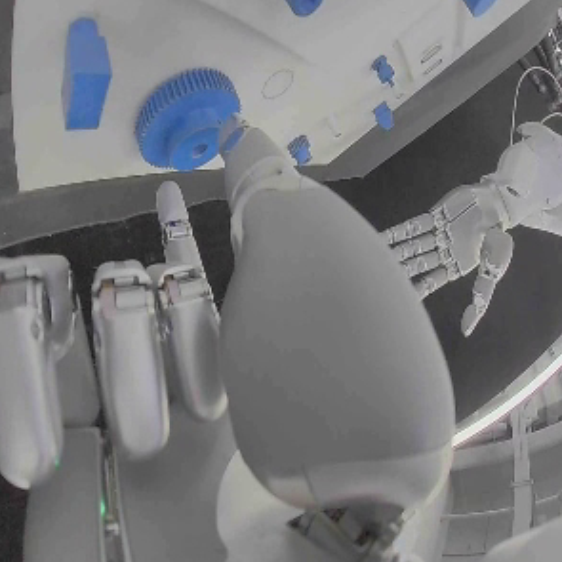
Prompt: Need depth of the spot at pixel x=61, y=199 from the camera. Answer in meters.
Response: Approximately 0.125 m

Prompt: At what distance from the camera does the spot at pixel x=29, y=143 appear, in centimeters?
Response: Approximately 7.4 cm

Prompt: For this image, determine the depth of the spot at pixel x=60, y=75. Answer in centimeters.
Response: Approximately 6.0 cm

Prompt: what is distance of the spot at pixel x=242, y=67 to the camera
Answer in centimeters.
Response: Approximately 11.7 cm

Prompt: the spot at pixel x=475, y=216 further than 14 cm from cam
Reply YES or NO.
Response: YES

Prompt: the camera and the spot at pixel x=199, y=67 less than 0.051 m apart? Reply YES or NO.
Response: NO

